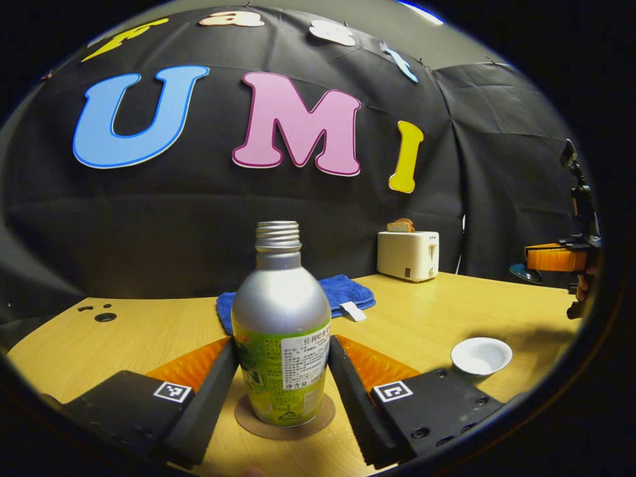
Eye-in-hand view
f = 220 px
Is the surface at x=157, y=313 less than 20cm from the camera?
no
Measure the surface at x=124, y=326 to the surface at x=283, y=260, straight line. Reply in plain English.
Best guess: 38.1cm.
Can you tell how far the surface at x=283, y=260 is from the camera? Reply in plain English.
I'd say 11.4cm.
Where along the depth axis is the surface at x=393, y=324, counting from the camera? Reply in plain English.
I'd say 34.0cm.
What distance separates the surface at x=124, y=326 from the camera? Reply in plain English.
That's 23.1cm.
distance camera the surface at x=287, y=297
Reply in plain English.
It's 10.5cm away.
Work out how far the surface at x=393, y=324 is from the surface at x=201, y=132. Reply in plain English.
About 57.6cm, straight-line.
